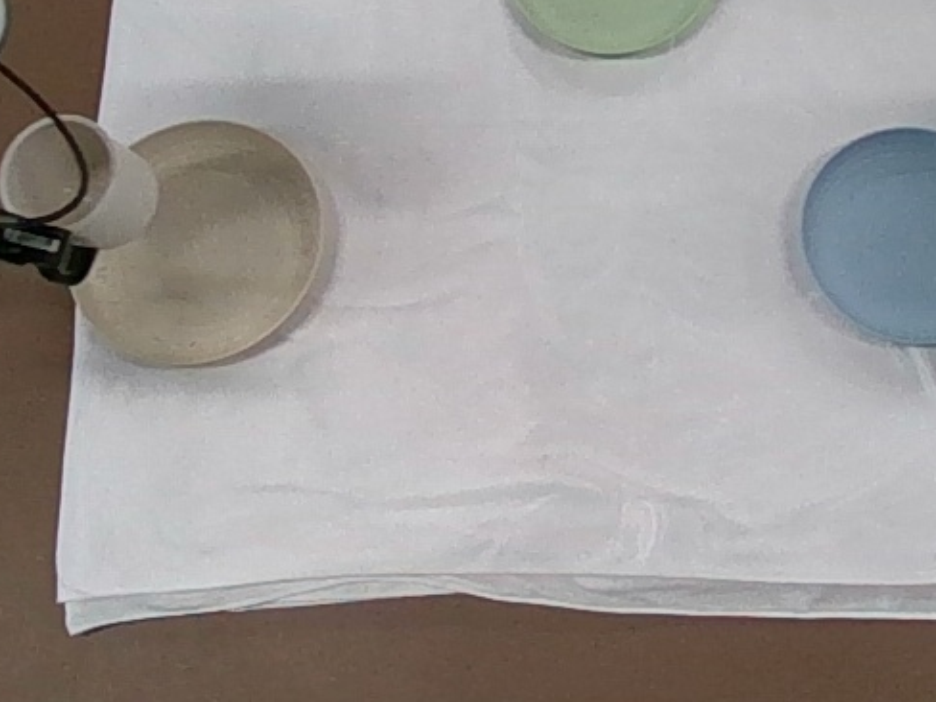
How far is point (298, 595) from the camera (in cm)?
101.1
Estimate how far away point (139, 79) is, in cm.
118.0
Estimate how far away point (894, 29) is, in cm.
118.6
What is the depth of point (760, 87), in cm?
116.1
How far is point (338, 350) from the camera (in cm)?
108.4
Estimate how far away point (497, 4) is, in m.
1.20
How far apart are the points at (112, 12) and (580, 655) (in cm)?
74.9
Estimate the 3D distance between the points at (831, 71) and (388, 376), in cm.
49.6
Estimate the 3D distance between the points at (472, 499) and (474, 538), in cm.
3.2
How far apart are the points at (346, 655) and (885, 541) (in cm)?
45.2
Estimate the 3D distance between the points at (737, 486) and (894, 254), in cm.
25.1
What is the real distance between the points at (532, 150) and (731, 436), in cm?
31.7
